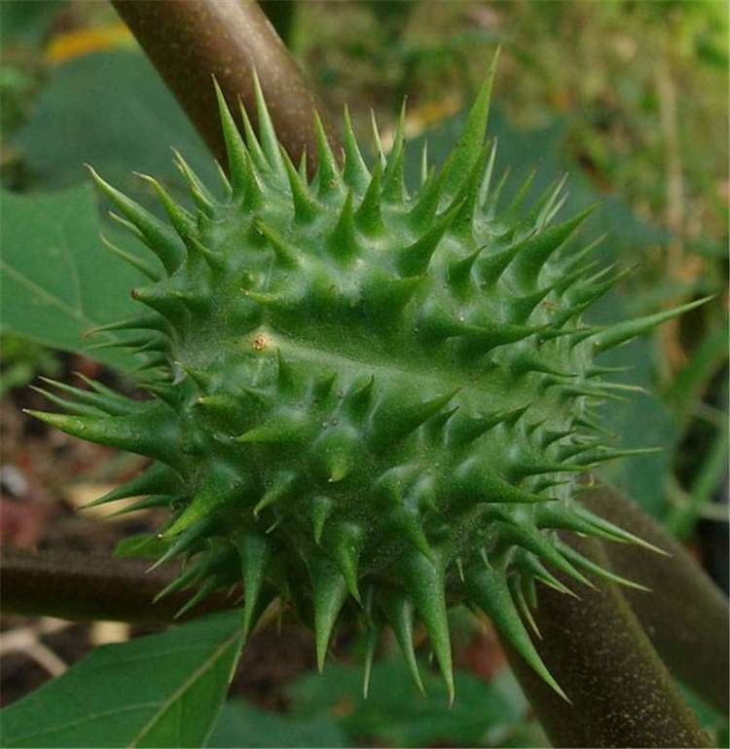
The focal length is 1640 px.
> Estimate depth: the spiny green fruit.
13.9cm
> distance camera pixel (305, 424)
13.9cm
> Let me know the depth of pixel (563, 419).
15.2cm
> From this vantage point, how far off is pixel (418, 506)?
14.1cm
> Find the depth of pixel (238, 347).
14.2cm
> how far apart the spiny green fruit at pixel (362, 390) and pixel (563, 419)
2.3cm
